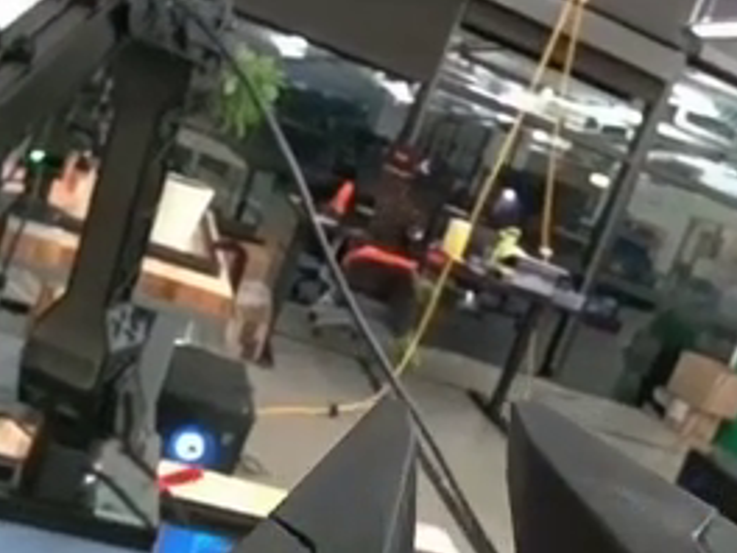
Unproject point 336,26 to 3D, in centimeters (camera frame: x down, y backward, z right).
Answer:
(-122.9, -449.4, -15.5)

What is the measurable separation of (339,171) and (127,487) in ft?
12.887

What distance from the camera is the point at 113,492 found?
0.728 meters

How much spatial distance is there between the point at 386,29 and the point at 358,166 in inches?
27.18

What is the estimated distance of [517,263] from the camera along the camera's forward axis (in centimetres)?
439.0

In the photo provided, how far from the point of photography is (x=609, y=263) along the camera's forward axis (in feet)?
16.417

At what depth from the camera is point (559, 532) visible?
0.277 ft

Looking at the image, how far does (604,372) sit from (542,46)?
72.43 inches

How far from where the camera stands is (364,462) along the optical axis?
3.37 inches

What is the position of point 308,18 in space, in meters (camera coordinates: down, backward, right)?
(-1.260, -4.460, -0.290)

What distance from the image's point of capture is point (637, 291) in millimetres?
5063

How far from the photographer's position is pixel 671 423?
17.004ft

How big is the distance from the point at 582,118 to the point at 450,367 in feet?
4.914

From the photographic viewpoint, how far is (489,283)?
171.60 inches

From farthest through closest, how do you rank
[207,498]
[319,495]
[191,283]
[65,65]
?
1. [191,283]
2. [207,498]
3. [65,65]
4. [319,495]

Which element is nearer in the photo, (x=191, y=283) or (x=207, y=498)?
(x=207, y=498)

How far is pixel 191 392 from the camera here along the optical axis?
2.210 metres

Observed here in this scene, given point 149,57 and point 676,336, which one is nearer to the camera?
point 149,57

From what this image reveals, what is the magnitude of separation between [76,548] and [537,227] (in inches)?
172.86

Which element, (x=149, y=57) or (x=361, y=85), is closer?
(x=149, y=57)

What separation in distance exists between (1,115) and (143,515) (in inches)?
14.58

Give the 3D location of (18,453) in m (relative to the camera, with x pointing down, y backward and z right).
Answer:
(0.147, -0.756, -0.290)

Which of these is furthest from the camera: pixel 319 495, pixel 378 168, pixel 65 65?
pixel 378 168
